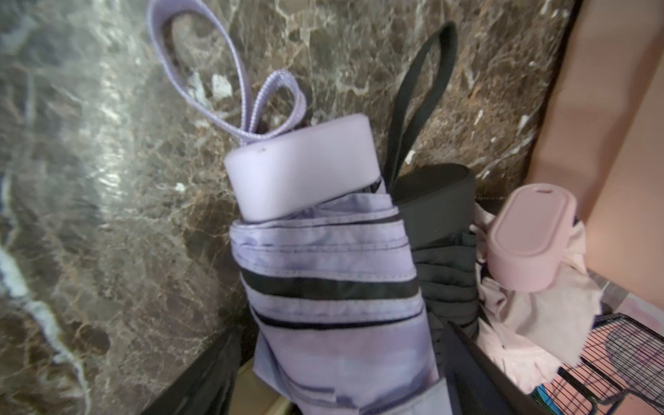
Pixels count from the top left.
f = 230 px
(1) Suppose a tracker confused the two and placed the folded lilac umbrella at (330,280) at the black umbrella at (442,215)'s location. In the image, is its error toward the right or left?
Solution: Right
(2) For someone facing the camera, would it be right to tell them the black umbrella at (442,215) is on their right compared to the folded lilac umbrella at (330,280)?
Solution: No
